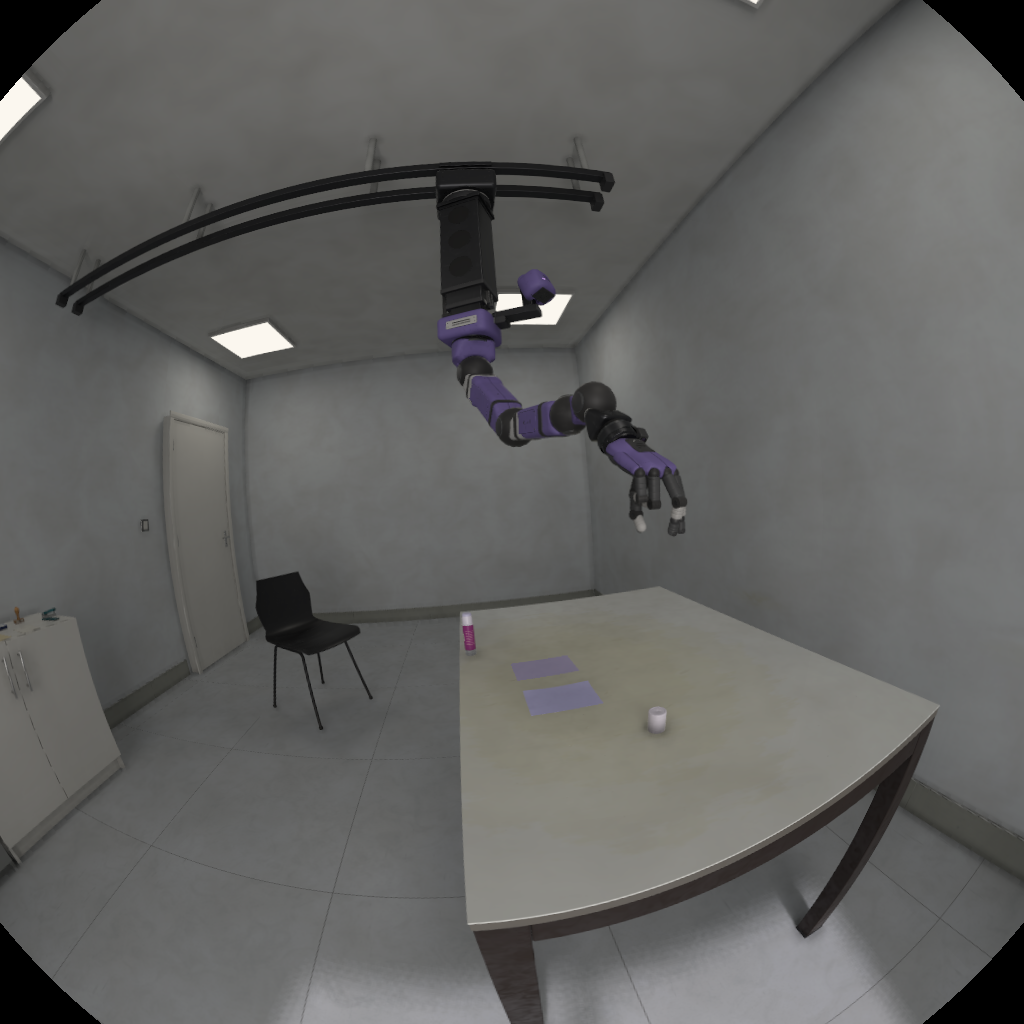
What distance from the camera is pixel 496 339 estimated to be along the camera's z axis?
3.923 ft

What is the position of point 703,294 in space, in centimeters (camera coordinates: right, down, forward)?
(102.9, -116.8, 173.1)

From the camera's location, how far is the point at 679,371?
2.120 meters

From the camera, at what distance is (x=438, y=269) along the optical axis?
2238 millimetres

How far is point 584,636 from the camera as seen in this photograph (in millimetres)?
1070

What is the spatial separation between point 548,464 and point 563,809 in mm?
3645

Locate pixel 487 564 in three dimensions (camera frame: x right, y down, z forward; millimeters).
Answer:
(-243, 520, 3894)

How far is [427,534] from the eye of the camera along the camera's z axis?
12.506 feet

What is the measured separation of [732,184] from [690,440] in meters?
1.465

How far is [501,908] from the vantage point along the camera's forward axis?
10.09 inches

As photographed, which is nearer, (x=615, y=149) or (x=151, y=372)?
(x=615, y=149)

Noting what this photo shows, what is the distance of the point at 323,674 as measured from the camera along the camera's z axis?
2.471m

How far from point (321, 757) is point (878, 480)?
2563 mm

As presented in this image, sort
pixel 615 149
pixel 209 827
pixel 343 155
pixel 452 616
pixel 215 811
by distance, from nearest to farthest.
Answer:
pixel 209 827 < pixel 215 811 < pixel 343 155 < pixel 615 149 < pixel 452 616

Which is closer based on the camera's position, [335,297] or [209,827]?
[209,827]

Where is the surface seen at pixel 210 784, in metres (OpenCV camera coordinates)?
(-1.358, 1.227, 1.106)

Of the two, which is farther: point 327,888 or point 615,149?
point 615,149

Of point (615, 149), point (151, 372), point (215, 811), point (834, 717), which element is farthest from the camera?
point (151, 372)

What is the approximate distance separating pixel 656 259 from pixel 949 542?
7.486ft

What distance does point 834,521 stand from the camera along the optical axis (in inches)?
44.96

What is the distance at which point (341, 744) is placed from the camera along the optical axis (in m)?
1.622

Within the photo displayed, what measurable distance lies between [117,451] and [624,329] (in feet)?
12.395

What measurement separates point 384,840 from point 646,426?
2.781 m
